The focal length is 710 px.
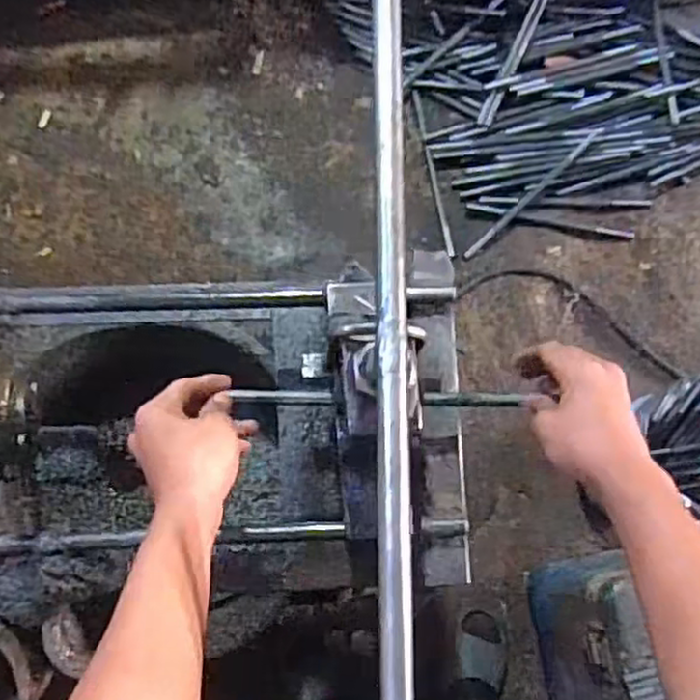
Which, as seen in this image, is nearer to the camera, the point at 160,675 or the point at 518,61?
the point at 160,675

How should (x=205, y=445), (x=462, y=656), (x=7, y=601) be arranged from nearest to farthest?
(x=205, y=445) → (x=7, y=601) → (x=462, y=656)

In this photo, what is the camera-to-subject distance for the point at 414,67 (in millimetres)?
1506

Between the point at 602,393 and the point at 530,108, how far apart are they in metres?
1.11

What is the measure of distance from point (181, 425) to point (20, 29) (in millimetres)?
1266

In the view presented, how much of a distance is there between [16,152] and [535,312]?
1.02m

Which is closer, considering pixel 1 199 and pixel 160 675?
pixel 160 675

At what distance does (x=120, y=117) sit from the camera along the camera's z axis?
1459 mm

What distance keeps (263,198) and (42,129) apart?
1.414 ft

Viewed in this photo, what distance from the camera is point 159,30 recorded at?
4.898 ft

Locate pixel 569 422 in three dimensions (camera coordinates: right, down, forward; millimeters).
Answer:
(156, 54, 505)

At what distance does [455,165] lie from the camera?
4.844 feet

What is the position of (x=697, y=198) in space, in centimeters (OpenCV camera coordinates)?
(69.0, -28.8, 148.9)

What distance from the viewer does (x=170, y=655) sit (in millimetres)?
374

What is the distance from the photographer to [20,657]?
579 mm

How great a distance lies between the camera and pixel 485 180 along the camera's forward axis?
1463 millimetres

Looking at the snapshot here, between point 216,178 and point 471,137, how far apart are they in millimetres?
499

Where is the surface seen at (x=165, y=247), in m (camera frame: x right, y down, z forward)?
(-0.348, -0.182, 1.407)

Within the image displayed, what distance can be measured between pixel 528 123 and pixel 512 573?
87.1 centimetres

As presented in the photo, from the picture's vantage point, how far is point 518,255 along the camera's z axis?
1.44 m

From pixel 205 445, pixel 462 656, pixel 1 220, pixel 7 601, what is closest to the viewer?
pixel 205 445

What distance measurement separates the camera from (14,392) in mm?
562

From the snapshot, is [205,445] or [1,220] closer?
[205,445]
